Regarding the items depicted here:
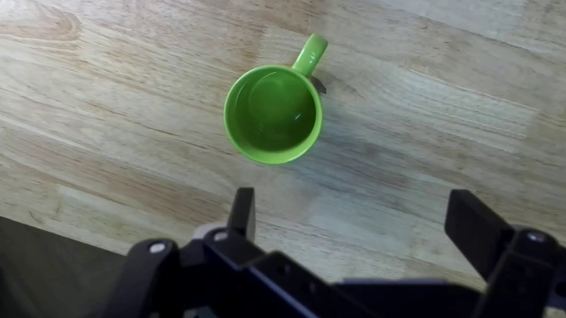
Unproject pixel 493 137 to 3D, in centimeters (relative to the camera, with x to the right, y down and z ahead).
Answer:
(22.8, -2.3, 38.8)

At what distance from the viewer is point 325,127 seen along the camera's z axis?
1.318 ft

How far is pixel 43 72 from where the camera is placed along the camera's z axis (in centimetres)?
41.5

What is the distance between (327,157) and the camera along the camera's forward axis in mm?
411

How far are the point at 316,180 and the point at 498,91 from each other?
0.705 ft

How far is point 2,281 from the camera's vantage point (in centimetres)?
136.0

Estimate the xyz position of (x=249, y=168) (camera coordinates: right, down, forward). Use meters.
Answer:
(-0.040, 0.011, 0.423)

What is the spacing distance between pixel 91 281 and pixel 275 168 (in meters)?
1.213

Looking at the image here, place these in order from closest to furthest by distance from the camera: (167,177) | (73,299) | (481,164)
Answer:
1. (481,164)
2. (167,177)
3. (73,299)

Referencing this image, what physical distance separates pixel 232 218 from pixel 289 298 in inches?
2.01

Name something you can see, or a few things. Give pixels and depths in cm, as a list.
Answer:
- cup [273, 114]: 40.0 cm

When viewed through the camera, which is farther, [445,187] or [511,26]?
[445,187]

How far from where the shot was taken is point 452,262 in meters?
0.432

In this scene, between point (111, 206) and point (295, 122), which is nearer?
point (295, 122)

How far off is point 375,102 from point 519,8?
163mm

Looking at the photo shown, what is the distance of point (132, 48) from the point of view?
1.306 ft

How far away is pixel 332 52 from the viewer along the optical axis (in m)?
0.380

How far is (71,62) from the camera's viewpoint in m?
0.409
